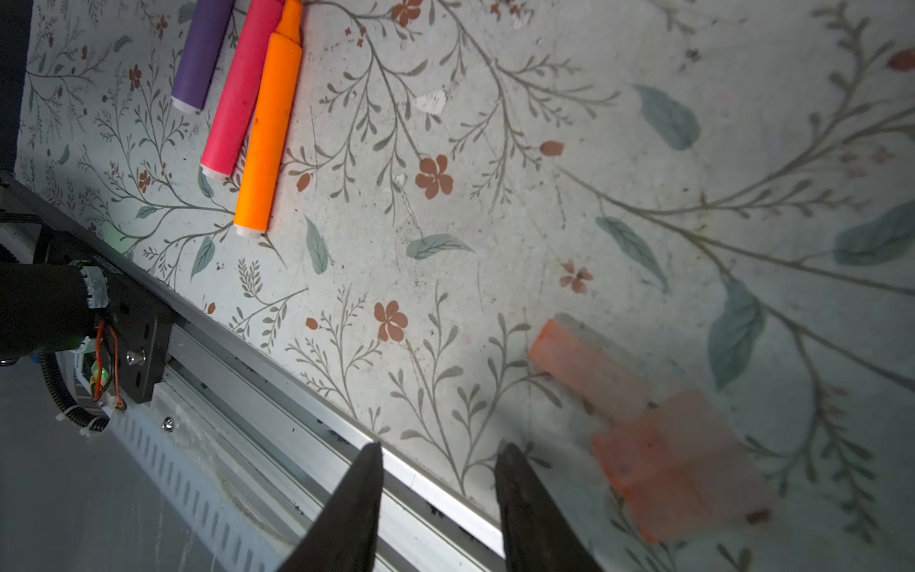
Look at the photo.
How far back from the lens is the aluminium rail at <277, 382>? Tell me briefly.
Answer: Its depth is about 18.1 centimetres.
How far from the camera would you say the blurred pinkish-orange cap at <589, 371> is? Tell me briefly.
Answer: Somewhere near 11.3 centimetres.
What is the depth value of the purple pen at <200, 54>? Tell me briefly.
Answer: The camera is 19.4 centimetres from the purple pen at <200, 54>.
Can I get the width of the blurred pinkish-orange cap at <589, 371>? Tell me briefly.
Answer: That'd be about 1.7 centimetres.
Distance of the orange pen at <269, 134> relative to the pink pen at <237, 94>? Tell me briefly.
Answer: I get 3.4 centimetres.
